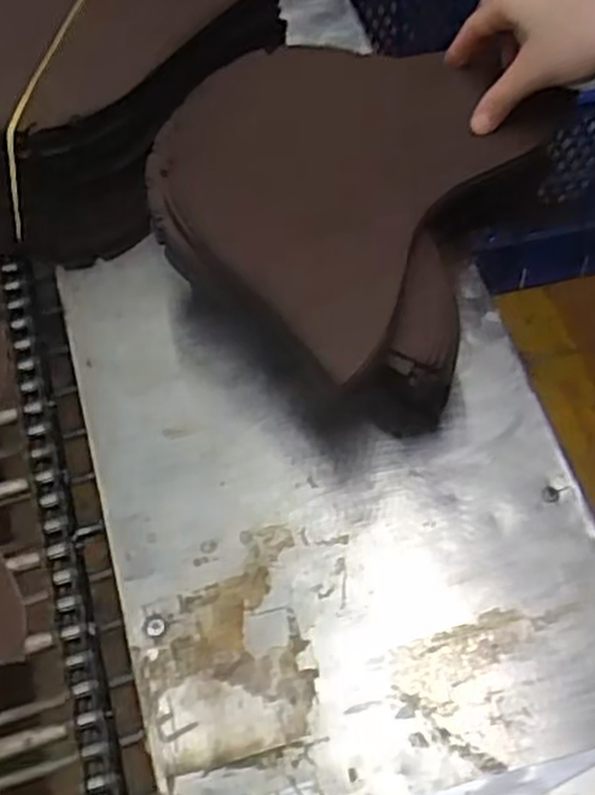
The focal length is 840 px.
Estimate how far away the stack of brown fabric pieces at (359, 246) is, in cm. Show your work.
Opposite edges: (487, 62), (342, 395)
Actual size ≈ 22.8 cm
Size in the image = sqrt((487 - 342)^2 + (395 - 62)^2) = 363 px
Depth = focal length * actual size / size in the image = 840 * 22.8 / 363 = 52.8 cm
